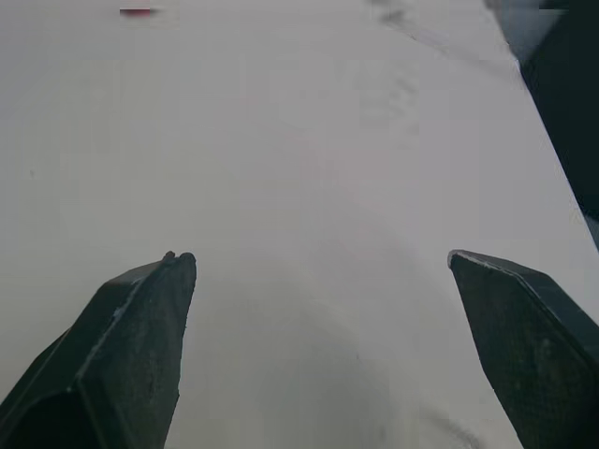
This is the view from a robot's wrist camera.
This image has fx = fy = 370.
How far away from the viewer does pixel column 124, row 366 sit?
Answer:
Roughly 6.0 centimetres from the viewpoint.
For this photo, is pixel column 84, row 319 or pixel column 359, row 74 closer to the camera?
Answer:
Closer: pixel column 84, row 319
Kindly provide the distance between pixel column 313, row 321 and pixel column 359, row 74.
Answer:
It comes to 21.8 centimetres.
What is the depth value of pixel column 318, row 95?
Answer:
24.2 centimetres from the camera.
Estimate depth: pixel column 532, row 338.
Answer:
The depth is 6.7 centimetres.
